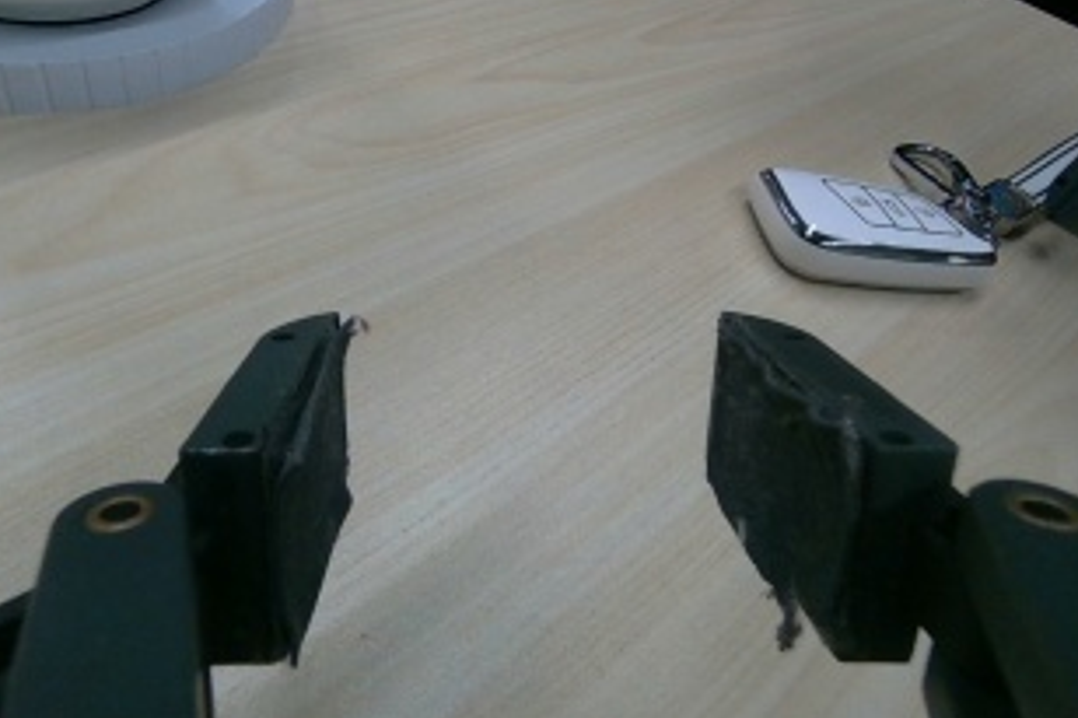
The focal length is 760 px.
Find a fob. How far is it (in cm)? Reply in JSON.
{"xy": [852, 232], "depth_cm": 21.7}
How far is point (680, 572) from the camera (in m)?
0.153
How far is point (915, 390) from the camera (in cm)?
20.2
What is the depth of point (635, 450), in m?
0.172
